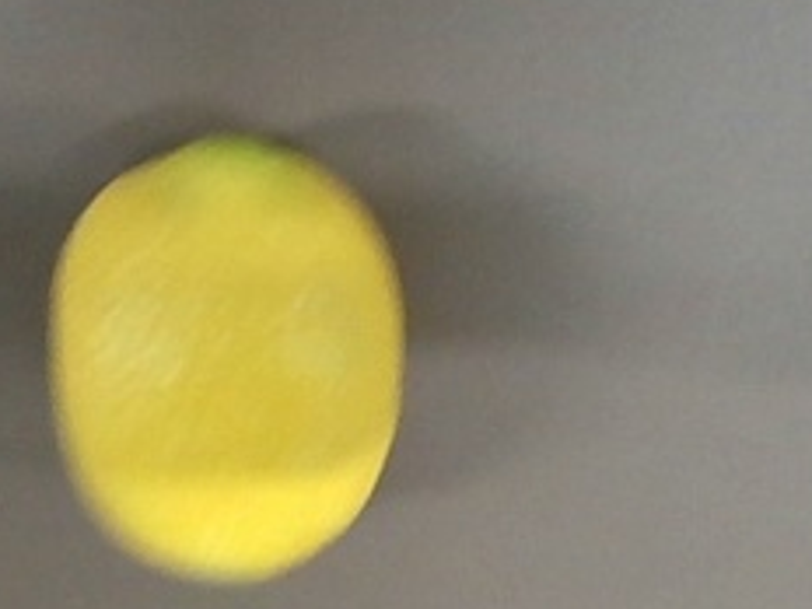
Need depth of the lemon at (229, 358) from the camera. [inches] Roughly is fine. The lemon at (229, 358) sits about 9 inches away.
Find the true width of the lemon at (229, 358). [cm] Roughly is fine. Something like 6 centimetres.
